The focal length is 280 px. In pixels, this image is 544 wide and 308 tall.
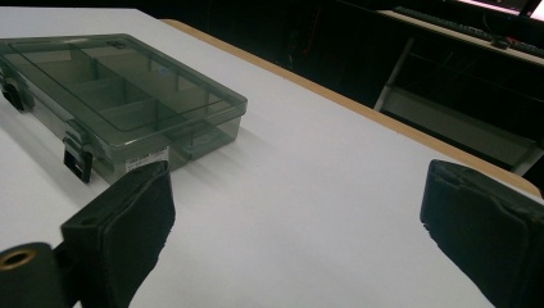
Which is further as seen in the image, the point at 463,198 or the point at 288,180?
the point at 288,180

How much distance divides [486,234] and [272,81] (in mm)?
412

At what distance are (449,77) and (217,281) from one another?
1790mm

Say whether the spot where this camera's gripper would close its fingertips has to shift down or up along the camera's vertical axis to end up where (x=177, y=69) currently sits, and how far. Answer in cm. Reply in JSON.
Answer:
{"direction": "up", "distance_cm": 9.8}

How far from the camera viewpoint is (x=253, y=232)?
20.3 centimetres

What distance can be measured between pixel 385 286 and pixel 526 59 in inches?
49.51

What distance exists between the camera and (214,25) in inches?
59.43

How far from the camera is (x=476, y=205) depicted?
6.7 centimetres

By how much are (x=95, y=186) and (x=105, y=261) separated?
0.17 metres

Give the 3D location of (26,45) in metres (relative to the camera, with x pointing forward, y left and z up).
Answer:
(0.263, 0.233, 0.103)

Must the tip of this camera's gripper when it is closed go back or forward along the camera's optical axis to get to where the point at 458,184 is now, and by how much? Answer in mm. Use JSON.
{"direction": "back", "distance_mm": 40}

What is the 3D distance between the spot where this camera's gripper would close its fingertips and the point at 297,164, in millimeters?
171

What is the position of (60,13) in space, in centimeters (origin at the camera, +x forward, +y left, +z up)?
(47.4, 36.0, 24.0)

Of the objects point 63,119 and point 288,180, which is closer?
point 63,119

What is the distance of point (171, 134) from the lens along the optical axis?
8.01 inches

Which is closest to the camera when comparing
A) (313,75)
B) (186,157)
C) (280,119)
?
(186,157)

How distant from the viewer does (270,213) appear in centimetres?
22.1

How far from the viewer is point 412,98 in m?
1.58

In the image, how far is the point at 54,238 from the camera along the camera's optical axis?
0.545ft

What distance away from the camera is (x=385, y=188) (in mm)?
286

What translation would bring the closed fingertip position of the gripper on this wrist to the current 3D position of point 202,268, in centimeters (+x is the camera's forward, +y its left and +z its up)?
(6.0, 5.2, -6.5)

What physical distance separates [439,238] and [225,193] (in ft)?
0.57

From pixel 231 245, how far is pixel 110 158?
97mm

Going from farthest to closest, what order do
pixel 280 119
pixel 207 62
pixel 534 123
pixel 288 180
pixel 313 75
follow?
1. pixel 313 75
2. pixel 534 123
3. pixel 207 62
4. pixel 280 119
5. pixel 288 180

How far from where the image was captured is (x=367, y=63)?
5.644ft

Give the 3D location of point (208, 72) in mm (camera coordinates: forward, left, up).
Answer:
(420, 95, 123)

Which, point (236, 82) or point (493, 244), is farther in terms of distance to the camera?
point (236, 82)
